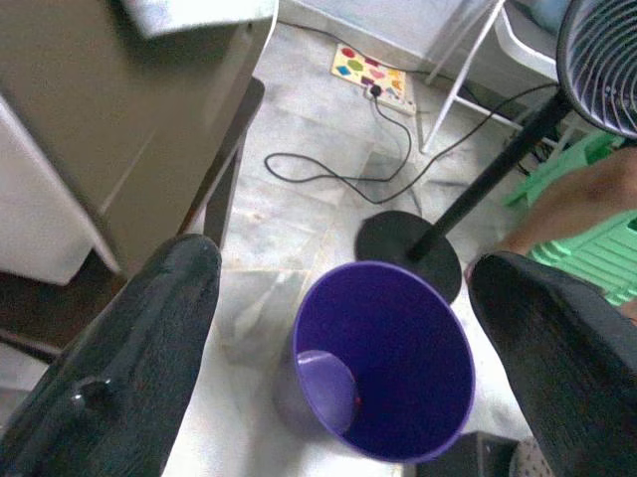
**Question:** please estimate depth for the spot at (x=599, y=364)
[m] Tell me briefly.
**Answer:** 0.061 metres.

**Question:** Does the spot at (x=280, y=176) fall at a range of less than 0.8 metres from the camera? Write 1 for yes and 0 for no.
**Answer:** 0

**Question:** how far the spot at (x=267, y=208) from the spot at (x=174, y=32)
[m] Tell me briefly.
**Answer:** 0.785 metres or so.

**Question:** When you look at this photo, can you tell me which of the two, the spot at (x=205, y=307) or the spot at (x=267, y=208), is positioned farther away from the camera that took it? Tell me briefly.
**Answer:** The spot at (x=267, y=208) is deeper.

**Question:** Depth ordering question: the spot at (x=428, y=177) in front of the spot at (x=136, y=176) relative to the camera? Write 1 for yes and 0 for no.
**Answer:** 0

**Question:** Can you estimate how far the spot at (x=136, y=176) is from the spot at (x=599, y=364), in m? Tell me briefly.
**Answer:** Approximately 0.198 metres.

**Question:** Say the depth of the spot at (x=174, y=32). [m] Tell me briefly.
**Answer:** About 0.203 metres from the camera.

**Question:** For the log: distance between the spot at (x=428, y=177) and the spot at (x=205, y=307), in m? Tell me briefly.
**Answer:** ~1.241 metres

